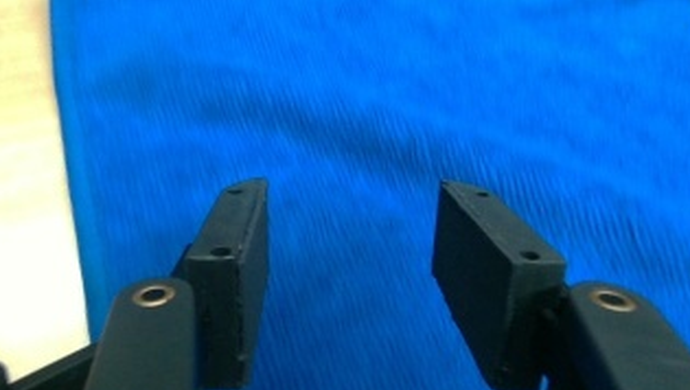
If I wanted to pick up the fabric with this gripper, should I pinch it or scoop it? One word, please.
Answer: Pinch
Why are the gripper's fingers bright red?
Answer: They aren't red; they're black.
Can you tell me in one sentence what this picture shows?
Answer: Two black gripper fingers are held open over a blue cloth lying on a pale surface.
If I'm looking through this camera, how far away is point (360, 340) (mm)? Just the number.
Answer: 127
